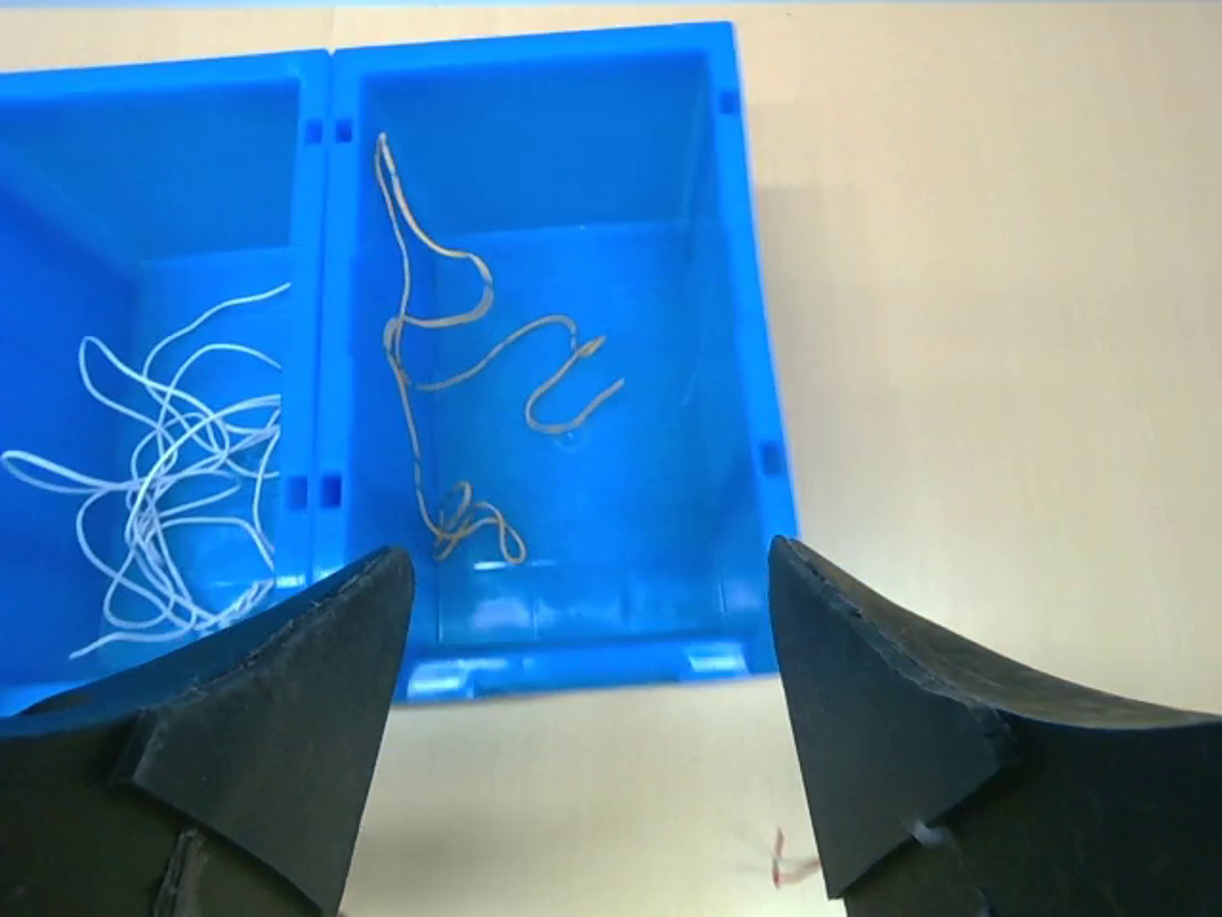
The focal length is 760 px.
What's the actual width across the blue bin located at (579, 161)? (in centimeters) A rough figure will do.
approx. 15 cm

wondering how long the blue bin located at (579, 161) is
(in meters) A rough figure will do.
approx. 0.24 m

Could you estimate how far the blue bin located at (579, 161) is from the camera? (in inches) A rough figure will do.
approx. 13 in

